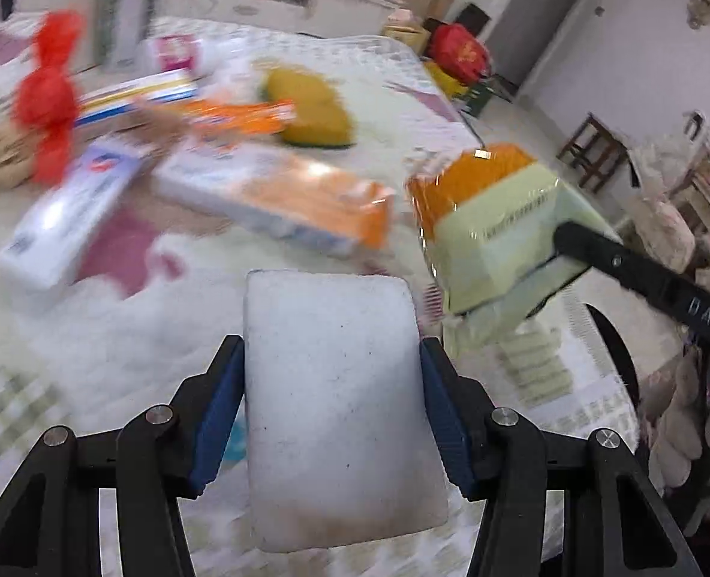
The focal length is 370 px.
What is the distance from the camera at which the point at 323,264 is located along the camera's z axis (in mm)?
236

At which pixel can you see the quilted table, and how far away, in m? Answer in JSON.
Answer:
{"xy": [127, 321], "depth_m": 0.162}

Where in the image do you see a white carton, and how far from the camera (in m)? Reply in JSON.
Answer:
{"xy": [127, 15], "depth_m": 0.224}

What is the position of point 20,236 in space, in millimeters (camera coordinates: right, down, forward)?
(-178, -24, 136)

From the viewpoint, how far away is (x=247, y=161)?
0.738 feet

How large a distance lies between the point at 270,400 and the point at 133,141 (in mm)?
210

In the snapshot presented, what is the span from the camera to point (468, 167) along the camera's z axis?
0.20 metres

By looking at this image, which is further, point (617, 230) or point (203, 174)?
point (617, 230)

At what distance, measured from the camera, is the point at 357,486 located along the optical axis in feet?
0.31

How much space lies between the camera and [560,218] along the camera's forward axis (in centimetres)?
17.3

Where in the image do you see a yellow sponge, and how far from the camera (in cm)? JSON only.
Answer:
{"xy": [307, 105], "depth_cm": 28.1}

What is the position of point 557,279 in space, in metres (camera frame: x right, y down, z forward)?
(0.115, -0.003, 0.188)

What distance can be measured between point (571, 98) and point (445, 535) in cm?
344.7

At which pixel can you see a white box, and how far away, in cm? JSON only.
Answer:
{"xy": [67, 219], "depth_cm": 15.5}

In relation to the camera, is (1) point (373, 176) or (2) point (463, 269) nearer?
(2) point (463, 269)

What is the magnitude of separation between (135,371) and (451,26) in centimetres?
200.8

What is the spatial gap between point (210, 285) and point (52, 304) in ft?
0.30

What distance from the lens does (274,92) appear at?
11.32 inches

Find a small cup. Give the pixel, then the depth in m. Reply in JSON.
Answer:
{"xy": [175, 51], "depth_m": 0.256}

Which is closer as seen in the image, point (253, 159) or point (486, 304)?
point (486, 304)

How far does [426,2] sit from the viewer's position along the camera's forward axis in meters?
1.66

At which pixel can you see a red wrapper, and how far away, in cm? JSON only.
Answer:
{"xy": [46, 99], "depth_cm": 14.7}

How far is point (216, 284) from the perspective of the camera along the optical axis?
19.6 centimetres
